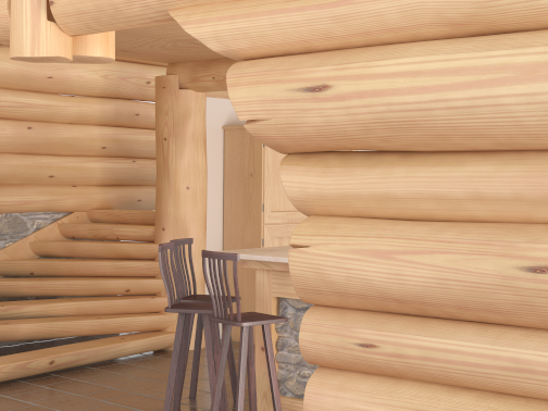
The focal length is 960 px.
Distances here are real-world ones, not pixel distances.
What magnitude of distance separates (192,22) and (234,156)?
540 cm

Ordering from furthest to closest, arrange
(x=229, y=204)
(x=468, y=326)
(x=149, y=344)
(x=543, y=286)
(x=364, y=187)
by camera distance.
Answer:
(x=229, y=204)
(x=149, y=344)
(x=364, y=187)
(x=468, y=326)
(x=543, y=286)

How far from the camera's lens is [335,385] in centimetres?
474

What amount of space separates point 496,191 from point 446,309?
0.58 m

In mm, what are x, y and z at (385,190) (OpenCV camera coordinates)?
(531, -71, 4614)

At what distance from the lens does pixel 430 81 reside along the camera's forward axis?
4.29 m

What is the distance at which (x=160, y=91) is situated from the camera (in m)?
10.2

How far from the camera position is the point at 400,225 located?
454 centimetres

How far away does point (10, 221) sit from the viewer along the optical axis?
10.2 metres

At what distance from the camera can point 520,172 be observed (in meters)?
4.19

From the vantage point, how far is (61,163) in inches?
417

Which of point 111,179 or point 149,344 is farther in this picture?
point 111,179

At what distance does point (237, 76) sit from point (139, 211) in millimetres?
5737

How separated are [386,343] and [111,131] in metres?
7.22

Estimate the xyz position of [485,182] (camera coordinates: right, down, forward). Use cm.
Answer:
(93, -10, 429)

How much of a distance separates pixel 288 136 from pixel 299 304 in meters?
2.42

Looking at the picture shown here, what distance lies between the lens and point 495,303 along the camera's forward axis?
4.17 m

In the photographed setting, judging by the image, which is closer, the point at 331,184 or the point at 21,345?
the point at 331,184

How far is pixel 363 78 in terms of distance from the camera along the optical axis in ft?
14.9

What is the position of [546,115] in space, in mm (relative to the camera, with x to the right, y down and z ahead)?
(1117, -369, 3978)

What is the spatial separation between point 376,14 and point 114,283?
239 inches

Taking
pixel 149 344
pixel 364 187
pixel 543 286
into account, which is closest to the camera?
pixel 543 286
